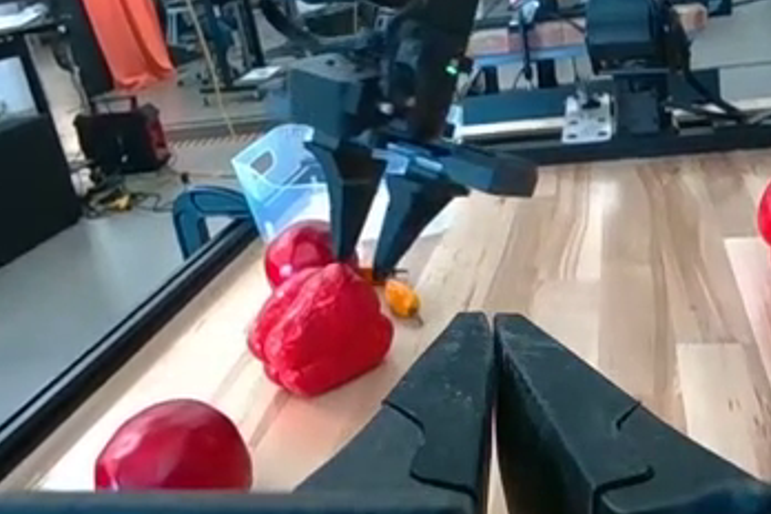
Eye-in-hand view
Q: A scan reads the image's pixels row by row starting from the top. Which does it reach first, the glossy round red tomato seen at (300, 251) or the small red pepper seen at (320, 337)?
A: The glossy round red tomato
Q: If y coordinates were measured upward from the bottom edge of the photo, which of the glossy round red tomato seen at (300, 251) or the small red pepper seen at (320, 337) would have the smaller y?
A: The small red pepper
